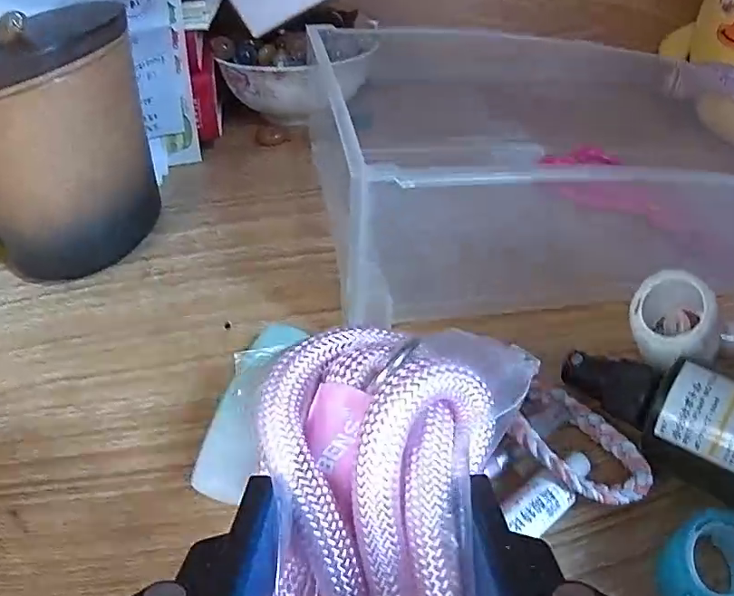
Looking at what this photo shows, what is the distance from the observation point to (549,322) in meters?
0.23

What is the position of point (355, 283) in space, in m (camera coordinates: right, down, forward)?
(-0.004, -0.005, 0.198)

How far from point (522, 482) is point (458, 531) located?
72mm

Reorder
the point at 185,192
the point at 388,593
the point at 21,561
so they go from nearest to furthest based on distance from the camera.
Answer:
1. the point at 388,593
2. the point at 21,561
3. the point at 185,192

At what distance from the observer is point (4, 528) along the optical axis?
152mm

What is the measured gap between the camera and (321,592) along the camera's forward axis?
0.10m

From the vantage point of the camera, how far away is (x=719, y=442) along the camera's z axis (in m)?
0.14

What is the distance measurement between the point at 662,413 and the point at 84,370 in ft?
0.70

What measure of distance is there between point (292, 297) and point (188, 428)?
0.246ft

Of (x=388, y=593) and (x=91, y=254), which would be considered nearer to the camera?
(x=388, y=593)

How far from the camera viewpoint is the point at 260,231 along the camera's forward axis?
0.27 meters

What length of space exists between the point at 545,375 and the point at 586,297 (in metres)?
0.05

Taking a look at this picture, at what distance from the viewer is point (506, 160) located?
1.068 feet

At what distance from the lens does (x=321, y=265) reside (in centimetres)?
25.3

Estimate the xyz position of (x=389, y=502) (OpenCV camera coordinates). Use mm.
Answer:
(5, 41, 108)

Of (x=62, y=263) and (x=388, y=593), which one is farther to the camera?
(x=62, y=263)

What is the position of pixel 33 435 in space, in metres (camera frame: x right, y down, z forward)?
(-0.128, 0.049, 0.181)

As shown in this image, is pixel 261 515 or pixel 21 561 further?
pixel 21 561

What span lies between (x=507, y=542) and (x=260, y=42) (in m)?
0.31

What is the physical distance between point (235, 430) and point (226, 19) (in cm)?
26.0

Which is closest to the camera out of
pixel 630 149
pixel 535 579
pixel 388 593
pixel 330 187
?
pixel 535 579

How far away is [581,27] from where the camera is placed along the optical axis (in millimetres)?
414

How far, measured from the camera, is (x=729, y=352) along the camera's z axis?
20.8 centimetres
